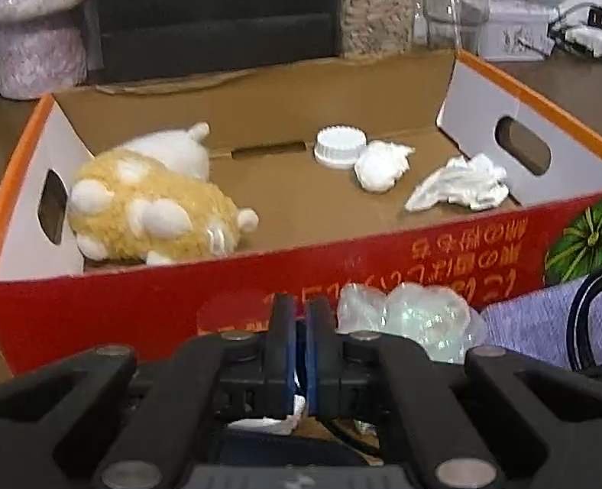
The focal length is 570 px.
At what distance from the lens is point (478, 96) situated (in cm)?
42.5

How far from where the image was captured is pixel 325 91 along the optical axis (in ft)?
1.45

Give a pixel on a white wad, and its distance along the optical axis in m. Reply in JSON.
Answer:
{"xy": [380, 164], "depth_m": 0.395}

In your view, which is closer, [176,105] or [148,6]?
[176,105]

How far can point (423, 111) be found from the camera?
472 mm

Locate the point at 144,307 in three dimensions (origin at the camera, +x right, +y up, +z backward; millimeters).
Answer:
(-63, -27, -226)

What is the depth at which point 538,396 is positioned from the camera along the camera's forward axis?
8.9 centimetres

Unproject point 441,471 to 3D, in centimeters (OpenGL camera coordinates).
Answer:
(1.7, -2.8, -6.5)

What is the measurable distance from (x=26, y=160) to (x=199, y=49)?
0.34m

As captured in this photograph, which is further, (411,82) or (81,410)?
(411,82)

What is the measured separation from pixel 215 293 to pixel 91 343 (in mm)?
60

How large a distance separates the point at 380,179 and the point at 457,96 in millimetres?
122

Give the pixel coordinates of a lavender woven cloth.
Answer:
(526, 322)

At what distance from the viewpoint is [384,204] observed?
0.39m

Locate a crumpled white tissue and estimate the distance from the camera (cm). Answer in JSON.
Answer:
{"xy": [458, 183], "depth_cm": 36.7}

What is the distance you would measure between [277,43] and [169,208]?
384mm

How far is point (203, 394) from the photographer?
8.5cm

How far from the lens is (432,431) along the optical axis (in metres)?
0.07

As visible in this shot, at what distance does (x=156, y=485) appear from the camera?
0.204 feet

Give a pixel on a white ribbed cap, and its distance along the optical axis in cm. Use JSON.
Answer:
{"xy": [341, 144], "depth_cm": 42.9}

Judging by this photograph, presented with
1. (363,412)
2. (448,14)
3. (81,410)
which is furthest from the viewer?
(448,14)
